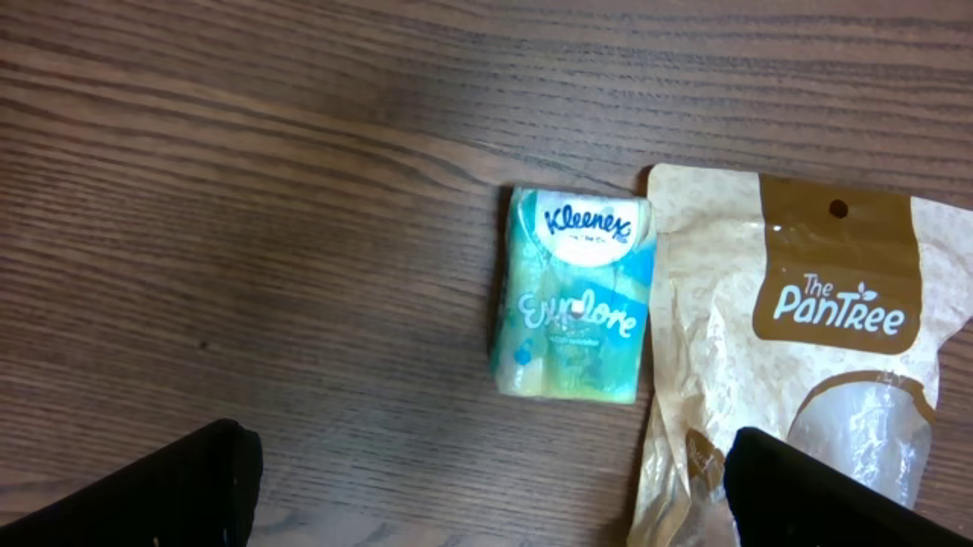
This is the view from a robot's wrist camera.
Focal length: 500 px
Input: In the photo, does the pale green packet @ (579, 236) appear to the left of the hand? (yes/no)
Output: no
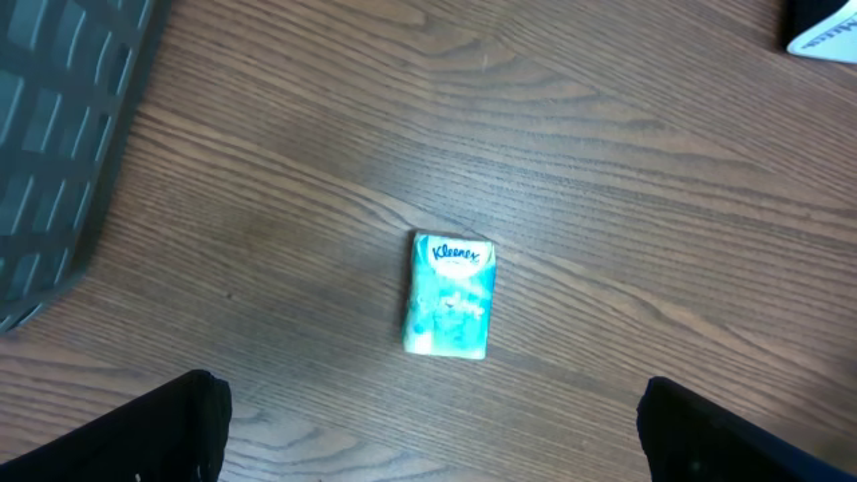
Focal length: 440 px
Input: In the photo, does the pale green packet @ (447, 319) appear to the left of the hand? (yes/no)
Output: no
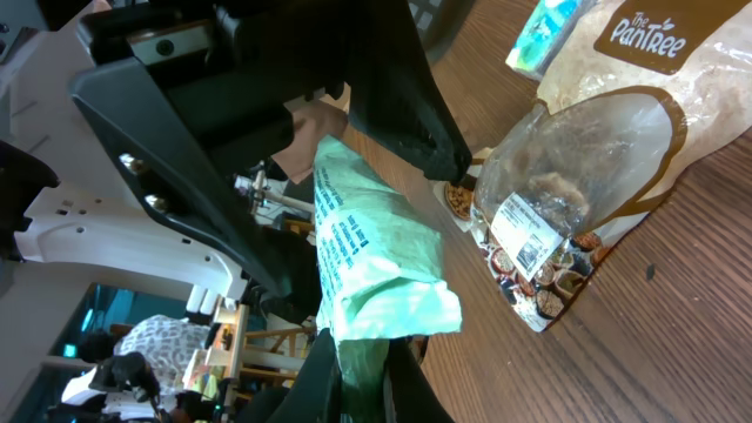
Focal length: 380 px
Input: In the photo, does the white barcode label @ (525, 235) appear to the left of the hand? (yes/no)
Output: no
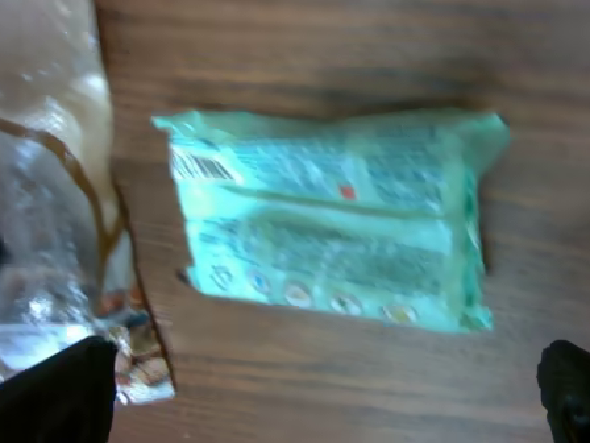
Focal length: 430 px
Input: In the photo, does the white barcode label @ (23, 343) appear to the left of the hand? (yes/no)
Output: yes
